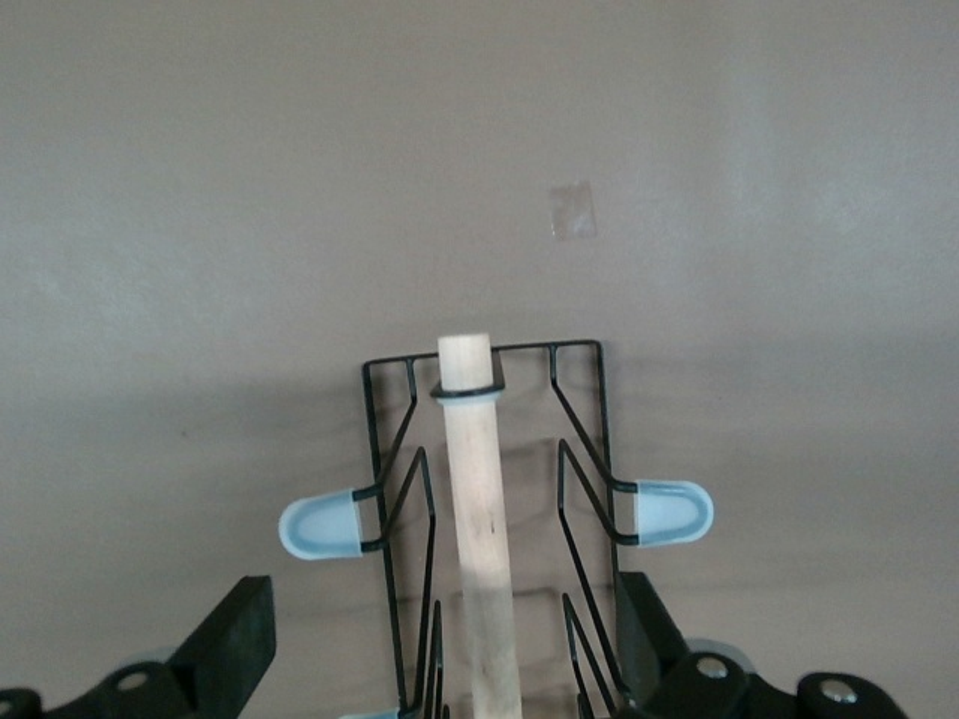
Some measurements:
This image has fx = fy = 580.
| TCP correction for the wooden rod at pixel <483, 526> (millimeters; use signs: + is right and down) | (10, -21) |
